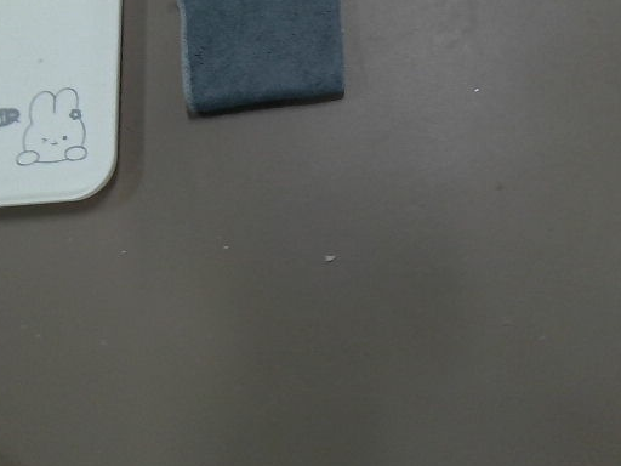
depth reading for the point at (186, 380) - 39.4 centimeters
depth reading for the point at (34, 407) - 40.6 centimeters
depth reading for the point at (507, 203) - 38.9 centimeters
